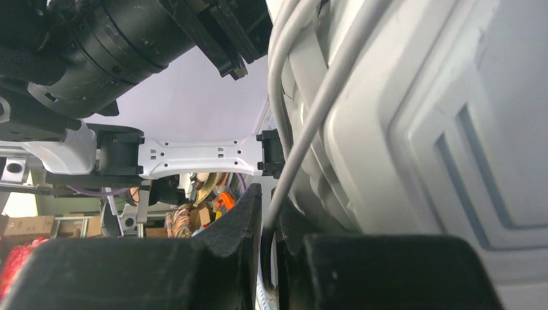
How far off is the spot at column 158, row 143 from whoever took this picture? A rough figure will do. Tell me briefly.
Maybe 44 cm.

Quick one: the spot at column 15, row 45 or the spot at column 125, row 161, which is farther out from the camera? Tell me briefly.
That's the spot at column 125, row 161.

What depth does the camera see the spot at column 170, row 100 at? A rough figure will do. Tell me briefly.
That's 69 cm.

